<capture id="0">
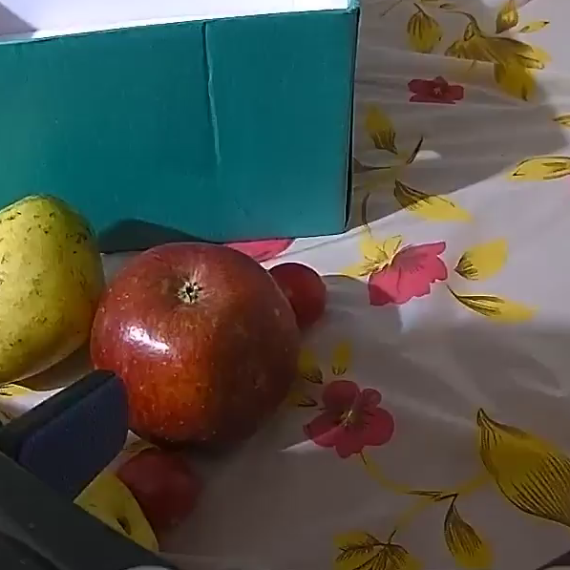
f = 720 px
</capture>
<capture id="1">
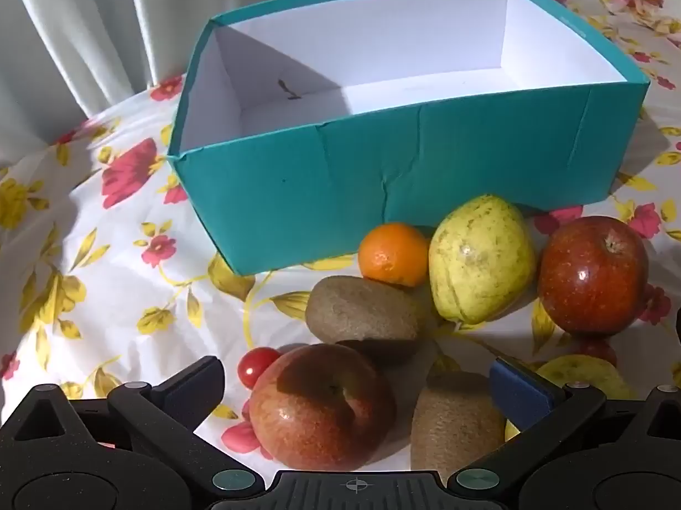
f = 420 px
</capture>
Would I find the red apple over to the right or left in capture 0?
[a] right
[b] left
b
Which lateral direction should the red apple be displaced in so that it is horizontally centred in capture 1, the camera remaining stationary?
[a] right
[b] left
b
